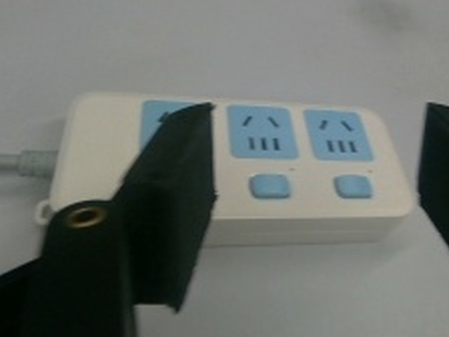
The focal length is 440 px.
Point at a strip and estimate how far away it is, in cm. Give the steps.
Position in the image: (293, 167)
Edges: (228, 242), (236, 98)
Span in the image = sqrt((236 - 228)^2 + (242 - 98)^2) = 144 px
Physical span ≈ 7.4 cm
Depth = focal length * physical span / span in the image = 440 * 7.4 / 144 = 22.6 cm
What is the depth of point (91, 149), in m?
0.19
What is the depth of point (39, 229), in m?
0.20
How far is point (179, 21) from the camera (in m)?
0.32
